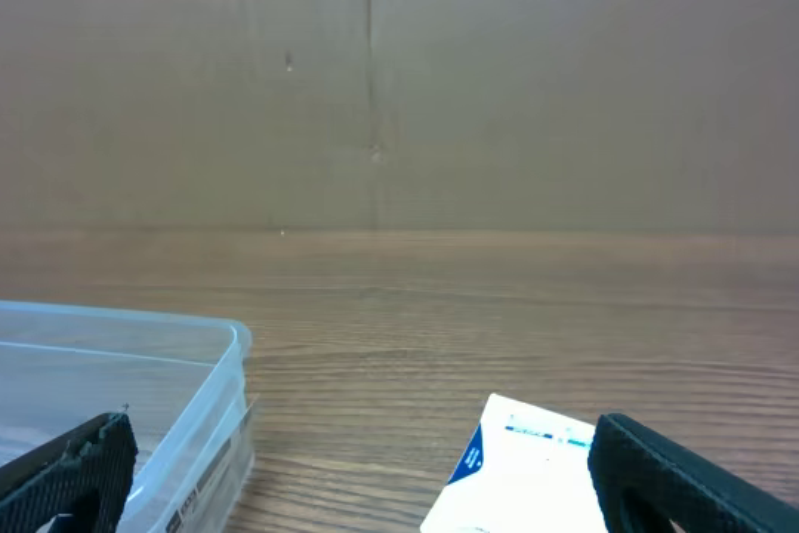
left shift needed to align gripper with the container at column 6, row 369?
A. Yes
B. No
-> A.
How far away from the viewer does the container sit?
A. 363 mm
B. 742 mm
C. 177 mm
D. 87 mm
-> A.
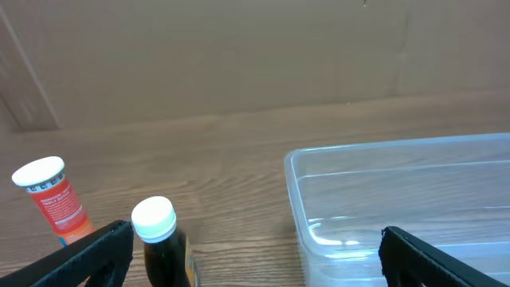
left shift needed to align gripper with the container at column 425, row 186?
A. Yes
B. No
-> B.
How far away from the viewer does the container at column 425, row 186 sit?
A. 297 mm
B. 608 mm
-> A.
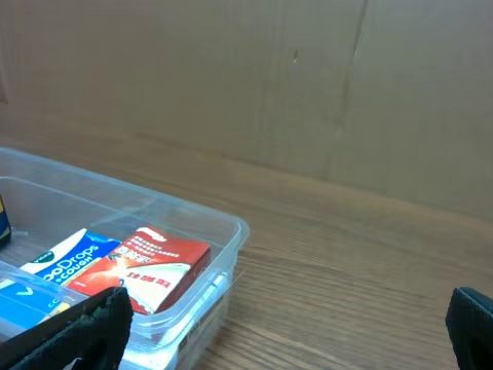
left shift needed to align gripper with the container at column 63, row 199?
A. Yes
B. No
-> A.
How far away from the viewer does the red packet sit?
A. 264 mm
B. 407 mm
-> A.
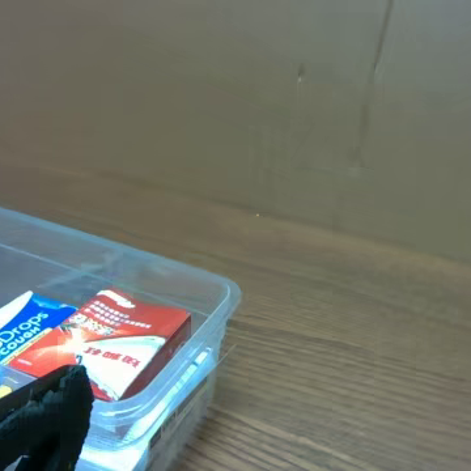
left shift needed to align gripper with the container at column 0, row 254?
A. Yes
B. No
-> A.
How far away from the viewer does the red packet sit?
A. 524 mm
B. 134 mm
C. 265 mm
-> C.
